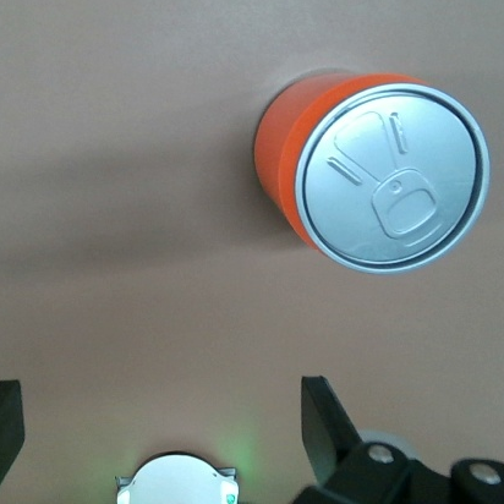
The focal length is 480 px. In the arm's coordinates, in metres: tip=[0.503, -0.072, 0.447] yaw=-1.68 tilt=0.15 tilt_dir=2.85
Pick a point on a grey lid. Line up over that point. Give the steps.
Grey lid: pixel (393, 170)
Spot straight below the gripper: (190, 166)
Offset right in the picture ≈ 0.175 m
Offset up in the picture ≈ 0.028 m
Picture right, in the arm's axes = (cos(yaw), sin(yaw)) = (cos(-1.68), sin(-1.68)) = (-0.109, -0.994)
Picture up, in the arm's axes = (-sin(yaw), cos(yaw)) = (0.994, -0.109)
Move = offset right · picture right + offset up · picture up = 0.175 · (-0.109, -0.994) + 0.028 · (0.994, -0.109) = (0.009, -0.177) m
Goal = tip + move = (0.503, -0.072) + (0.009, -0.177) = (0.512, -0.249) m
Distance to move = √(0.009² + (-0.177)²) = 0.177 m
Already lined up (within 0.02 m)? 0.177 ≥ 0.02, so no
